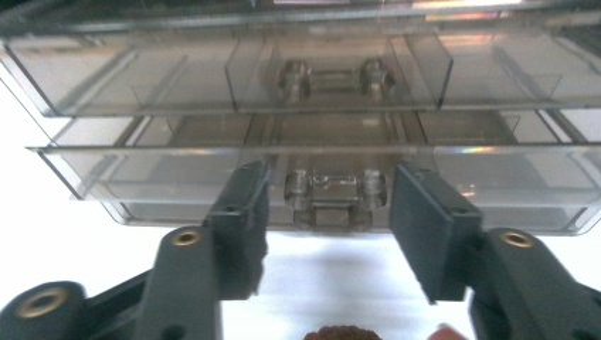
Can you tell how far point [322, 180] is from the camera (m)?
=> Around 0.102 m
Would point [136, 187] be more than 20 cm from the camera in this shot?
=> No
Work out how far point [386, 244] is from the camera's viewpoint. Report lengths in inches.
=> Around 5.9 in
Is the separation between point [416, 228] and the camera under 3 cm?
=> No
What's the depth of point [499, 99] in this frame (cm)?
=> Around 10.1 cm
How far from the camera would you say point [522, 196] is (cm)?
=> Around 11.5 cm
